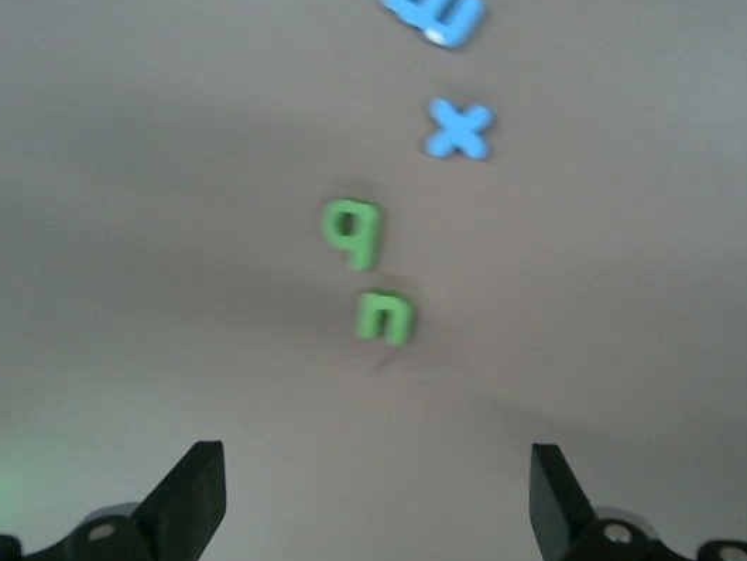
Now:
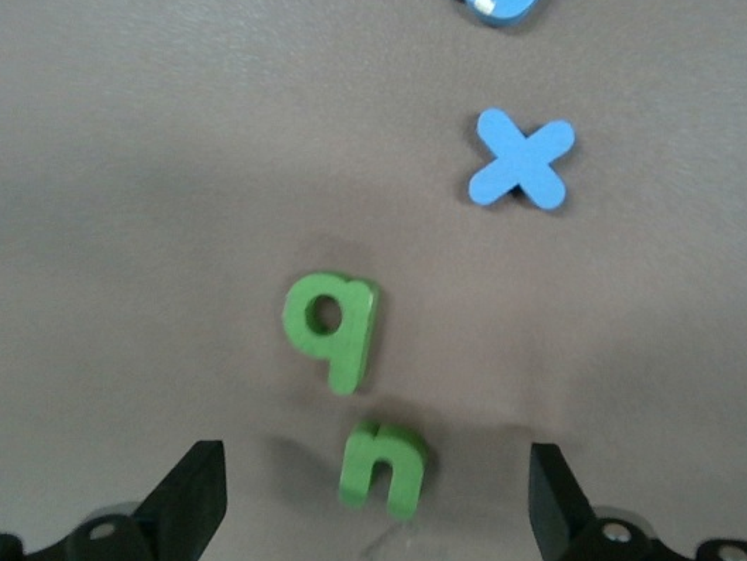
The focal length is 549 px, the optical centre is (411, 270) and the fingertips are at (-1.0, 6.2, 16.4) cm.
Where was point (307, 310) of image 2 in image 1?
[334, 220]
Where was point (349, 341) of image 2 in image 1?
[362, 239]
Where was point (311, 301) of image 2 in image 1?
[337, 215]
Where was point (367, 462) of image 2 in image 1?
[373, 310]
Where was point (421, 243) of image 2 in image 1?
[402, 179]
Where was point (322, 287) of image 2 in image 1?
[344, 207]
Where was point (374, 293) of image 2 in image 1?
[376, 210]
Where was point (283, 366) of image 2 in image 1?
[318, 251]
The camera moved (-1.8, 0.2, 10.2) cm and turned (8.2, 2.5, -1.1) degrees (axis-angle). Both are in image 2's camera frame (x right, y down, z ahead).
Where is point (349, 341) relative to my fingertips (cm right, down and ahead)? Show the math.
Same point in image 1: (362, 239)
Lens distortion: small
Corrected for the turn = (362, 239) rotated by (-8.2, -2.5, 1.1) degrees = (337, 317)
Shift in y = 317 - 341 = -24 px
Pixels from centre = 317 - 270 = 47 px
Depth = (focal length · move down - pixels from centre · move ahead) / shift = (549 · 0.2 - 47 · 10.2) / (-24) = (109.8 - 479.4) / (-24) = -369.6 / (-24) = 15.4 cm
Right of the camera = (x - centre x) · depth / focal length = (349 - 411) · 15.4 / 549 = -1.7 cm
Down from the camera = (y - centre y) · depth / focal length = (341 - 270) · 15.4 / 549 = 2.0 cm
From the fingertips = (right, down, depth) - fingertips = (-1.7, 2.0, 15.4) - (-1.0, 6.2, 16.4) = (-0.7, -4.2, -1.0) cm
If I closed now, would that point be between the fingertips? no
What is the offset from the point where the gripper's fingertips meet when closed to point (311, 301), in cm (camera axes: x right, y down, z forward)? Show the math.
Same point in image 1: (337, 215)
Lens distortion: small
Corrected for the turn = (337, 215) rotated by (-8.2, -2.5, 1.1) degrees = (313, 292)
Shift in y = 292 - 301 = -9 px, too small to triangulate
Estimated depth ≈ 14.9 cm
Right of the camera = (x - centre x) · depth / focal length = (311 - 411) · 14.9 / 549 = -2.7 cm
Down from the camera = (y - centre y) · depth / focal length = (301 - 270) · 14.9 / 549 = 0.8 cm
From the fingertips = (right, down, depth) - fingertips = (-2.7, 0.8, 14.9) - (-1.0, 6.2, 16.4) = (-1.7, -5.4, -1.5) cm
If I closed now, would that point be between the fingertips? no
